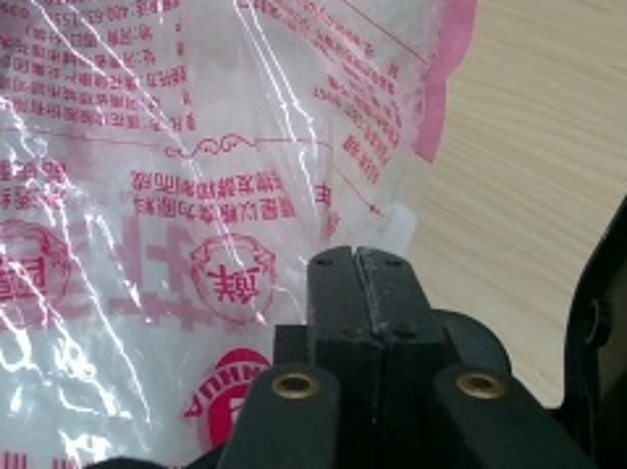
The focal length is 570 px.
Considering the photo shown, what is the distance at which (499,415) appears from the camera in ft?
0.21

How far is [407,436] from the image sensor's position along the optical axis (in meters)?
0.08

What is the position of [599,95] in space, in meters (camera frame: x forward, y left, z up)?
(0.332, -0.164, 0.080)

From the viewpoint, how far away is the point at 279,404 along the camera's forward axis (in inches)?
2.70

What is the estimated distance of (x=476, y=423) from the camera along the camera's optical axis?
64 mm

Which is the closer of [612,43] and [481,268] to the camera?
[481,268]

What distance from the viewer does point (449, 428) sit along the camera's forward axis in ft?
0.22

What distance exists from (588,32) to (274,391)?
38.6 cm

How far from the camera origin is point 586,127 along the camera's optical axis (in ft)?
1.03

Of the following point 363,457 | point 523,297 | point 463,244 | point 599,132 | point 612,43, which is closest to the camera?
point 363,457

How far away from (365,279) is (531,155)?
0.23 metres

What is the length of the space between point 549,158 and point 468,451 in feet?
0.89

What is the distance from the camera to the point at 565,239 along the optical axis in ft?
0.87

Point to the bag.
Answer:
(77,208)

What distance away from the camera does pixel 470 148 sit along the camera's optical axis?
31.5 cm

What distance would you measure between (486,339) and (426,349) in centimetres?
6.0

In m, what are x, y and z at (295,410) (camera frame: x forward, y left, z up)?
(0.068, 0.002, -0.021)

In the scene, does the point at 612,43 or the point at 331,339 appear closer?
the point at 331,339
